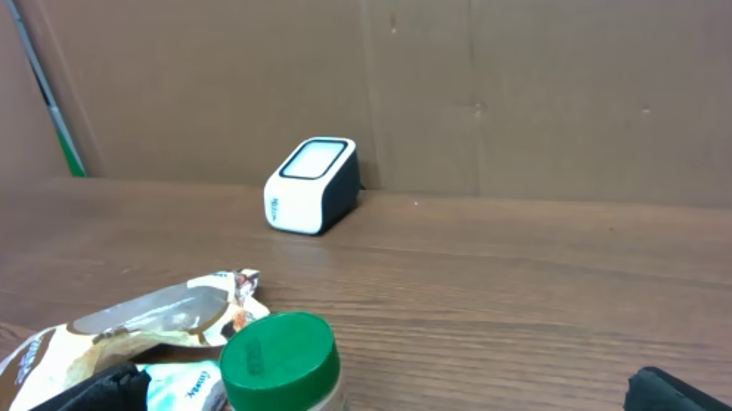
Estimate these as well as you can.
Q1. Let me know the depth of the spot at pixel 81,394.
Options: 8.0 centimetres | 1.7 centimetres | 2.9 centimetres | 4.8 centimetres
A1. 8.0 centimetres

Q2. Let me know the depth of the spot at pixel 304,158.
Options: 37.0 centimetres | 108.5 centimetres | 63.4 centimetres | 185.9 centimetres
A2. 63.4 centimetres

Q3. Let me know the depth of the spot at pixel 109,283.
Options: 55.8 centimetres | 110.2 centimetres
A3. 55.8 centimetres

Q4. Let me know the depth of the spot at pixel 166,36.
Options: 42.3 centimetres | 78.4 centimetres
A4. 78.4 centimetres

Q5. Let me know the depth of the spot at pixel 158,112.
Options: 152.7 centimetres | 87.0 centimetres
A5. 87.0 centimetres

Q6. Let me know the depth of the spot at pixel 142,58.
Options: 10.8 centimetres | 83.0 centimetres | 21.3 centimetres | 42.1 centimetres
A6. 83.0 centimetres

